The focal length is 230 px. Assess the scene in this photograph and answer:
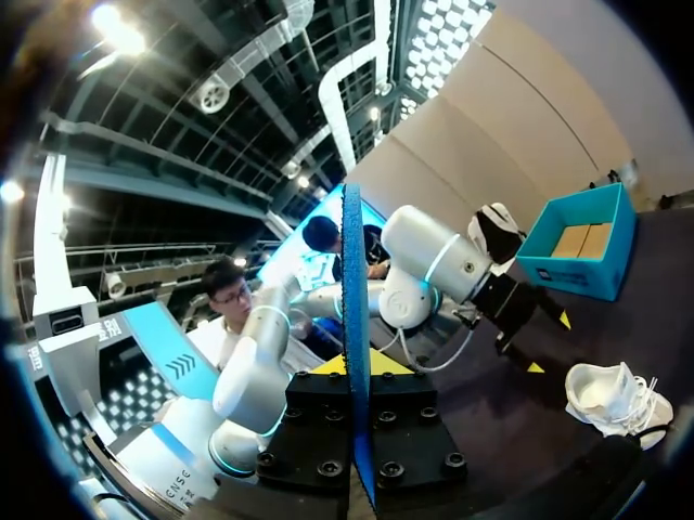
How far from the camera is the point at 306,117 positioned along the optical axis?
611.6cm

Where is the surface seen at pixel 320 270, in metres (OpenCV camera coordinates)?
(-0.336, 0.030, 1.811)

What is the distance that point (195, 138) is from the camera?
3.98 metres

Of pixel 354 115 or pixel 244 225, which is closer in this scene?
pixel 354 115

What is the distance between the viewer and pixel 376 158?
1.92 metres

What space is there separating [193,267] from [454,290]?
28.648ft

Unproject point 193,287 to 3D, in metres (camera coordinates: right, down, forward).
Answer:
(-6.086, 0.763, 6.579)

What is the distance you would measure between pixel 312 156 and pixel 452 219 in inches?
273.05

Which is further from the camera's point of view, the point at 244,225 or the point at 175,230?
the point at 244,225

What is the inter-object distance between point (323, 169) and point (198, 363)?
25.579 feet

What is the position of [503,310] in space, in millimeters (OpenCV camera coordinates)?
(204, 64, 282)

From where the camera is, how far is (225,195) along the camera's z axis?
6.28 metres

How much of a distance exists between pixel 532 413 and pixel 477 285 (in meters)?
0.37

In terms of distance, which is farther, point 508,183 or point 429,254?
point 508,183

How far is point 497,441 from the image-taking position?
1.124 ft

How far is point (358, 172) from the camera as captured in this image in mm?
1957

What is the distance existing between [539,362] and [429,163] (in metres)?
1.90

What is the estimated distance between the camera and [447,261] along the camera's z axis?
1.085 feet

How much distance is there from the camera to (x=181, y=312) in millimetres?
6575

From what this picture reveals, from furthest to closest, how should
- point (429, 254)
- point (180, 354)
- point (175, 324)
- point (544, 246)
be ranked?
1. point (175, 324)
2. point (180, 354)
3. point (544, 246)
4. point (429, 254)

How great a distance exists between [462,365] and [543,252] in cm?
50.7

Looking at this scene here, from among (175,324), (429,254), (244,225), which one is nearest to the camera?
(429,254)

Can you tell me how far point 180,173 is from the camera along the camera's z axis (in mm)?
4453
